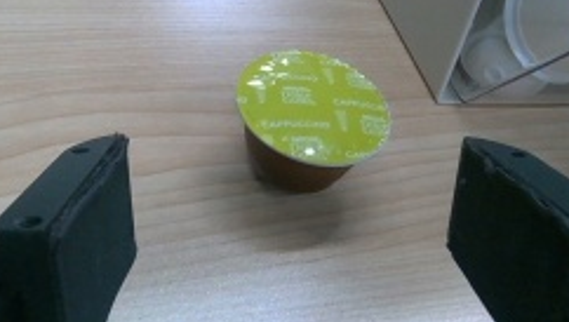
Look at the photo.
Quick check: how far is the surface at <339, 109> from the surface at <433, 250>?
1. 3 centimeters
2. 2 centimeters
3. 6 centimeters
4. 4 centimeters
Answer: 3
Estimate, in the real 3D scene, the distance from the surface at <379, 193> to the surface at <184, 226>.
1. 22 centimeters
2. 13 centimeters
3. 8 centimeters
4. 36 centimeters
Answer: 3
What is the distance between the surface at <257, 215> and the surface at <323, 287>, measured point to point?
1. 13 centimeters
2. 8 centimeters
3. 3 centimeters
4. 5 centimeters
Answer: 3
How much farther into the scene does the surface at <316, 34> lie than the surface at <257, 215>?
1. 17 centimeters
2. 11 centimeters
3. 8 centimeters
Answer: 3
